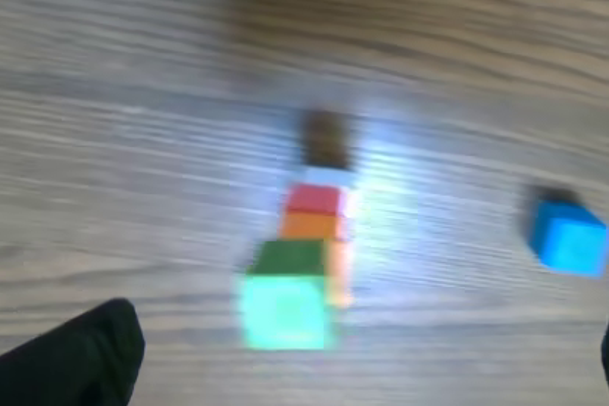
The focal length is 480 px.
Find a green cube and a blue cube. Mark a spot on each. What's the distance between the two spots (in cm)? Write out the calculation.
Green cube: pixel (284, 308), depth ≈ 14.7 cm
Blue cube: pixel (571, 237), depth ≈ 22.4 cm
Gap across the image ≈ 12.1 cm
Depth gap = 22.4 - 14.7 = 7.7 cm
Distance = √(gap across the image² + depth gap²) = √(12.1² + 7.7²) = 14.3 cm
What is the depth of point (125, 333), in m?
0.093
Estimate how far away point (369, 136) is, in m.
0.235
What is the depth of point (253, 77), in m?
0.226
